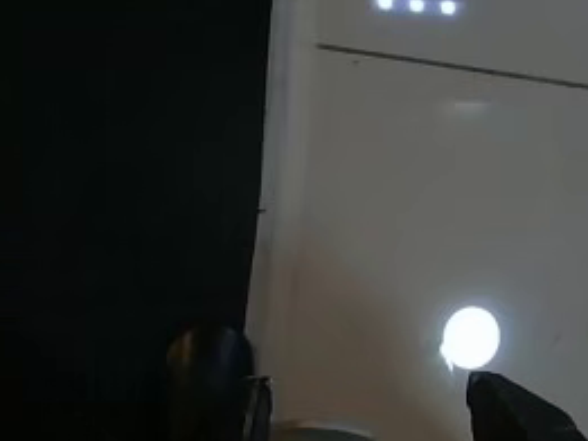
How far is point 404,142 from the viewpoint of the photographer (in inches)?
28.38

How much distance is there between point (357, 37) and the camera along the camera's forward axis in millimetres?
718

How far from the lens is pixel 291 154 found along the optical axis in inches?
27.84

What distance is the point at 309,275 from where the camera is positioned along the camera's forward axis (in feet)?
2.320

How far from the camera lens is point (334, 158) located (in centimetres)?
71.3

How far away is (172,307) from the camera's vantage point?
0.674 metres

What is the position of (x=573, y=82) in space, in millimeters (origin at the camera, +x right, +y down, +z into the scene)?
(227, -111, 747)

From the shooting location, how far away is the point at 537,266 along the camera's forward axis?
73.3 cm

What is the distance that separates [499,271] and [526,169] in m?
0.084

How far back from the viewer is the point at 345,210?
2.338 ft

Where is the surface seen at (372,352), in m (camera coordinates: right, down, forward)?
(0.063, 0.104, 0.711)

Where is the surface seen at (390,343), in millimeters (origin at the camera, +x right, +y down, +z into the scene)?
(77, 97, 714)

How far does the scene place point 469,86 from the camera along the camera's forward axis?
28.77 inches

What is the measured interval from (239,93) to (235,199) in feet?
0.257
